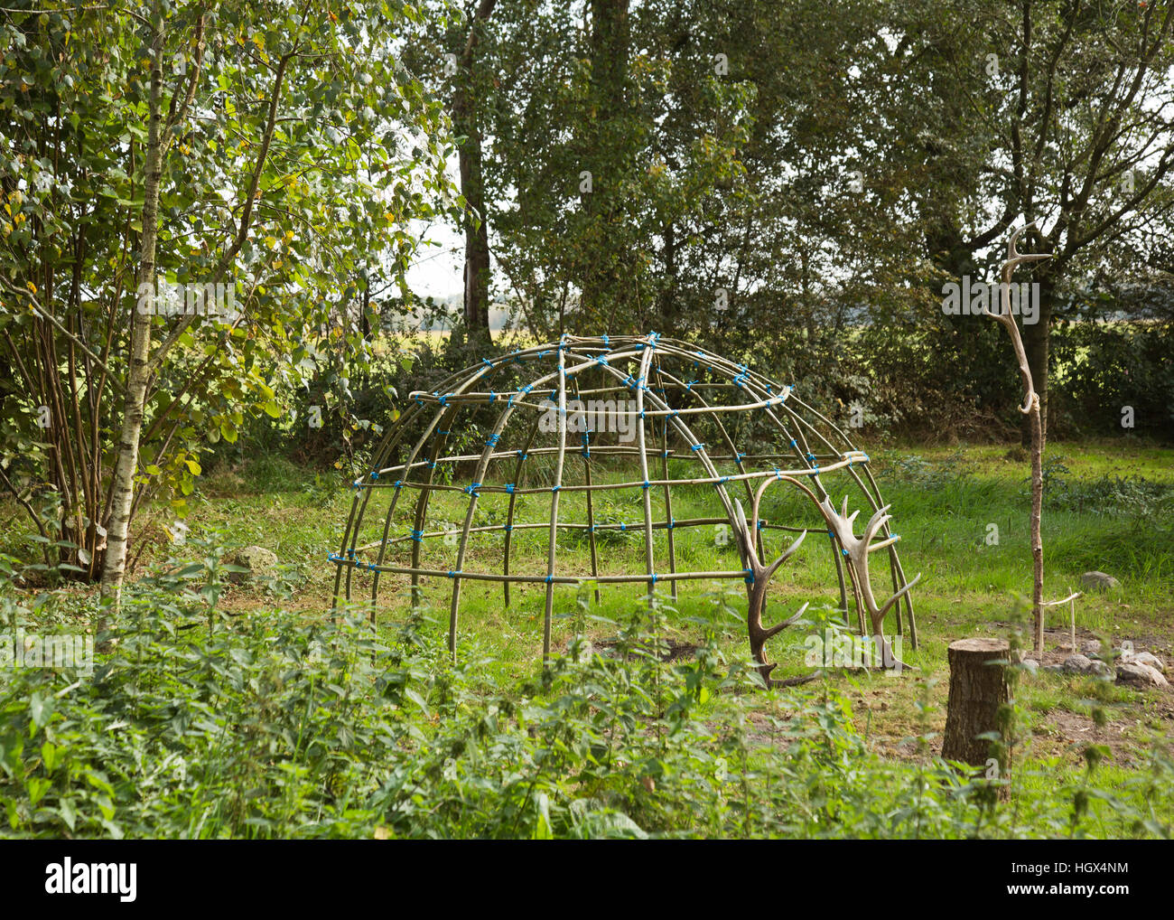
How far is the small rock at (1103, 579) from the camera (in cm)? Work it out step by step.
Edge pixels: (1080, 578), (1120, 583)
Actual span ≈ 32.7 cm
Span in the image = √((1120 − 1080)² + (583 − 578)²) = 40 px
Focal length ≈ 870 px
Distance from the camera = focal length × actual span ÷ span in the image = 870 × 32.7 ÷ 40 = 711.2 cm
